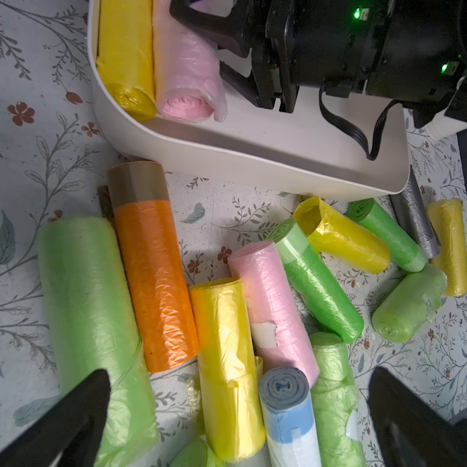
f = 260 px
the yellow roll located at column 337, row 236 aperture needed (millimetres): 44
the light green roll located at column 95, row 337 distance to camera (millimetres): 162
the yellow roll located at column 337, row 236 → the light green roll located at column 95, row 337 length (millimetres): 245
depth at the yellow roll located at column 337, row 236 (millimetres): 293
